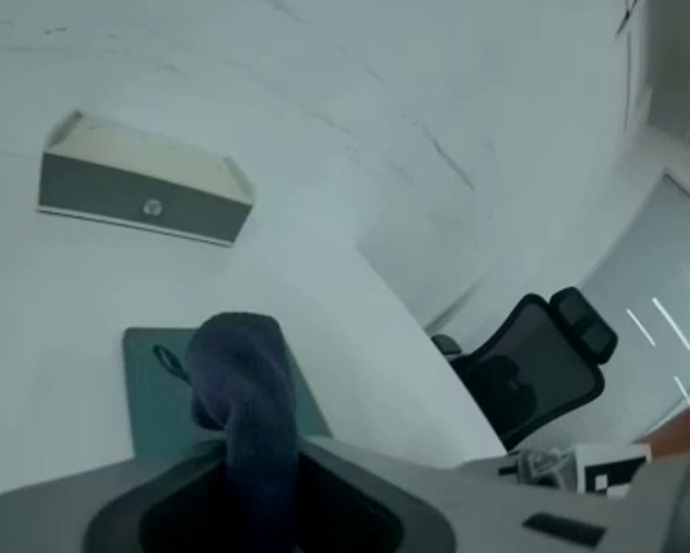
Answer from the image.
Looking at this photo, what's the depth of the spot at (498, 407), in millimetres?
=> Along the camera's viewing axis, the spot at (498, 407) is 1141 mm out.
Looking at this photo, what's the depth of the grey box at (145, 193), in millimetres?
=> Along the camera's viewing axis, the grey box at (145, 193) is 231 mm out.
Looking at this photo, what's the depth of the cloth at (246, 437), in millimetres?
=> Along the camera's viewing axis, the cloth at (246, 437) is 72 mm out.
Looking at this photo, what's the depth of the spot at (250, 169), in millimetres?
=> Along the camera's viewing axis, the spot at (250, 169) is 426 mm out.
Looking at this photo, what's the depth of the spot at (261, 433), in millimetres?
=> Along the camera's viewing axis, the spot at (261, 433) is 74 mm out.
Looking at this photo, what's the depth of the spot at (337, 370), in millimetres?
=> Along the camera's viewing axis, the spot at (337, 370) is 296 mm out.
